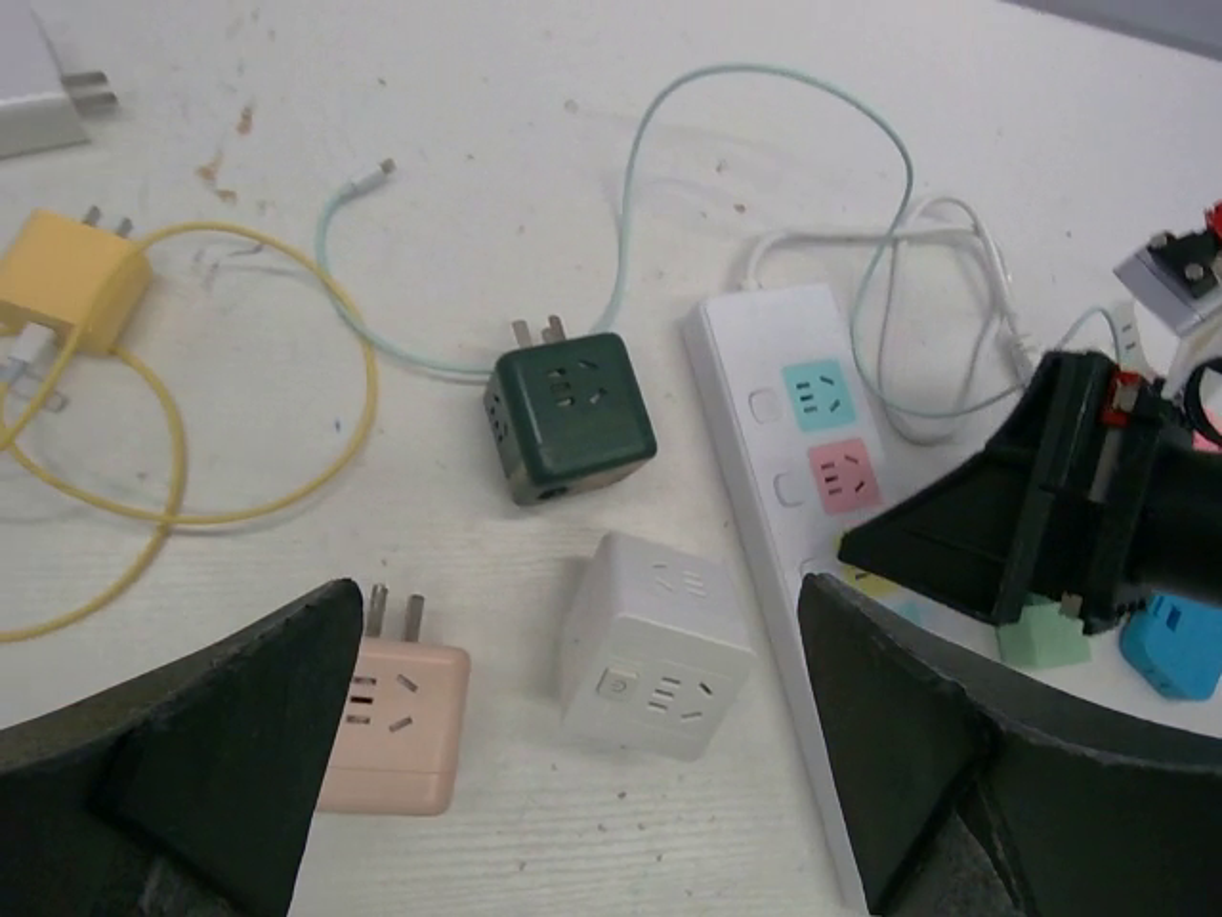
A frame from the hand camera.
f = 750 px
**Question:** Swinging the camera left or right: which one points it more away from the small green plug at pixel [1041, 635]?
**Answer:** left

**Question:** From the camera's view, which way should the white cube adapter at pixel [650, 650] not be slid if it is meant to get closer to the pink cube adapter at pixel [394, 725] sideways: right or left?
**Answer:** right

**Question:** Between the claim that the blue plug at pixel [1169, 650] is further left than the white cube adapter at pixel [650, 650] and the claim that the white cube adapter at pixel [650, 650] is further left than the blue plug at pixel [1169, 650], which is mistaken, the second claim or the first claim?
**Answer:** the first claim

**Question:** If this picture were projected onto a screen, which side would the yellow plug at pixel [69, 277] be on for the audience in front: right or left?
**Answer:** left

**Question:** Leave the rightmost of the two items and take the other. Which one gets taken, the dark green cube at pixel [571, 417] or the blue plug at pixel [1169, 650]?
**Answer:** the dark green cube

**Question:** If a function returns true when its first argument is nearer the camera, does `check(the small green plug at pixel [1041, 635], the pink cube adapter at pixel [394, 725])` return true?
**Answer:** no

